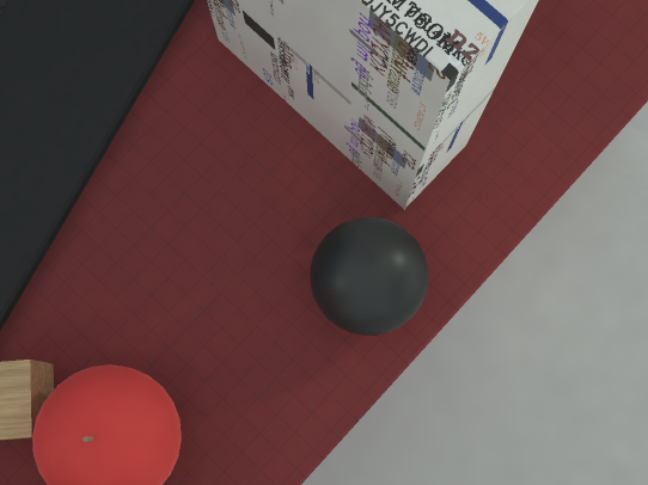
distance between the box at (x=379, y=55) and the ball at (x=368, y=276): 5 inches
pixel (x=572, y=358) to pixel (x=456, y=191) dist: 36 inches
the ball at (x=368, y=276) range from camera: 19 inches
